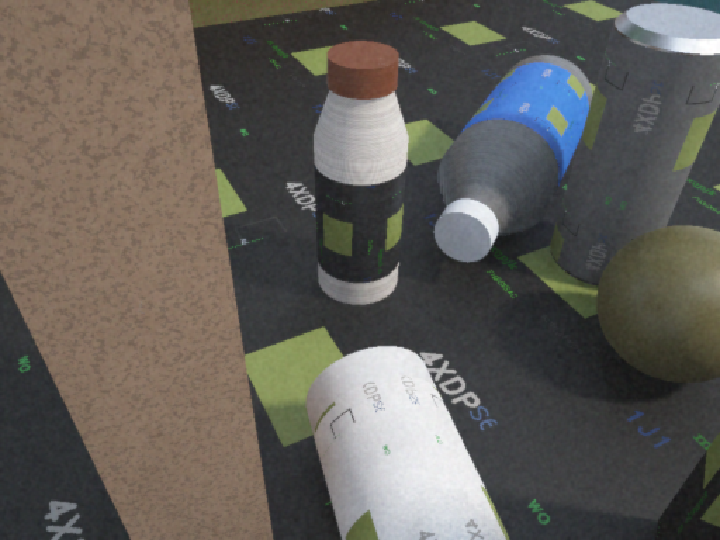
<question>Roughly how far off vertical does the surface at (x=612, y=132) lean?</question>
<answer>About 0 degrees.</answer>
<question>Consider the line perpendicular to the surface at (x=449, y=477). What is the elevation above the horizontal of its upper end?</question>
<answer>About 69 degrees.</answer>
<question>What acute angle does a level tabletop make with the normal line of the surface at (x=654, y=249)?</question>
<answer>About 54 degrees.</answer>
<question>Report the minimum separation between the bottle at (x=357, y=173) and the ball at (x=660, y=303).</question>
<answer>About 97 millimetres.</answer>
